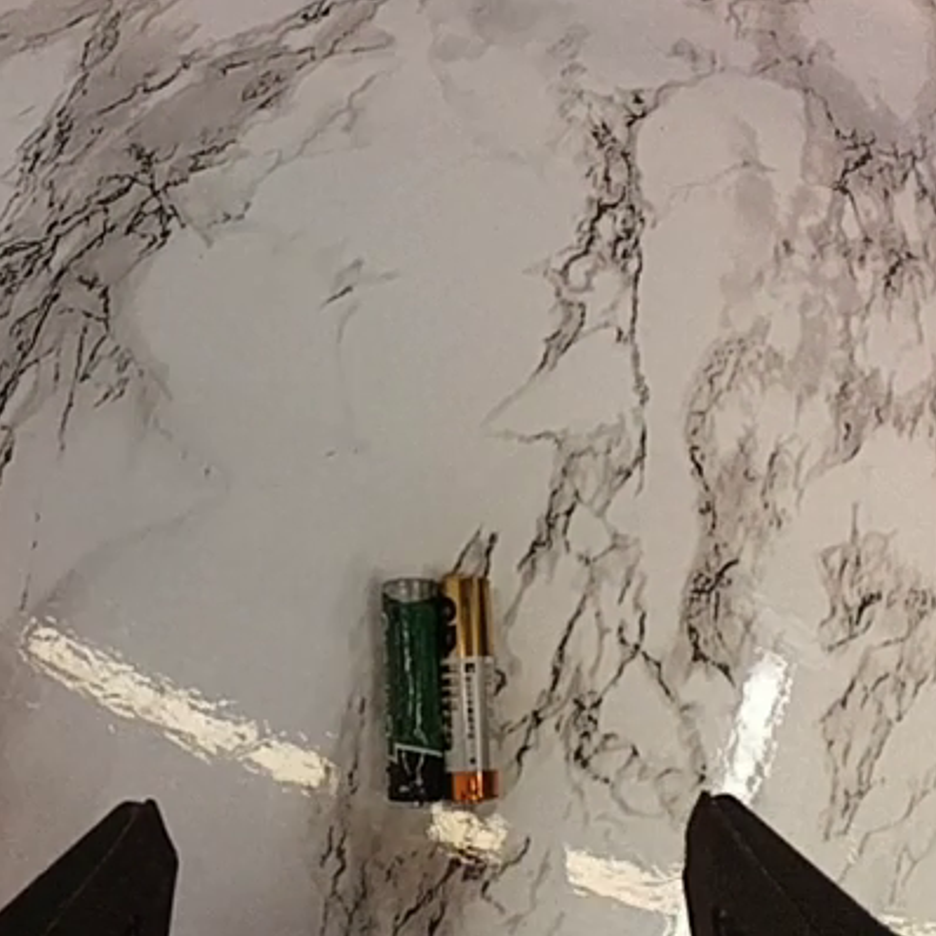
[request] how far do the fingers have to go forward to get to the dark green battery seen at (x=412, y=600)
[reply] about 2.3 inches
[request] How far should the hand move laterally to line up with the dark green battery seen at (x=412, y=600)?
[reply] 0.1 inches left
